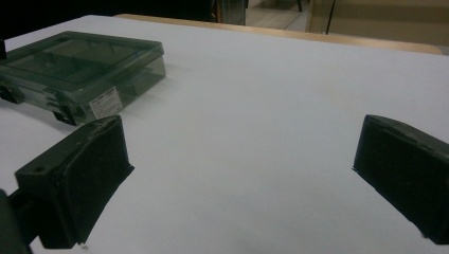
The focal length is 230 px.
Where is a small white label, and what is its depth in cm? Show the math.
Pixel: (106, 106)
Endpoints: (93, 110), (119, 97)
Size in the image = √((119 − 93)² + (110 − 97)²) = 29 px
Real size ≈ 3.1 cm
Distance = focal length × real size ÷ size in the image = 230 × 3.1 ÷ 29 = 24.6 cm
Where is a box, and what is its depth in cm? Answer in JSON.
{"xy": [78, 73], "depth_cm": 25.4}
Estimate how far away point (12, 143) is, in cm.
23.7
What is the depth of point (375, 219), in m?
0.152
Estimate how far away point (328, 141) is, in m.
0.211
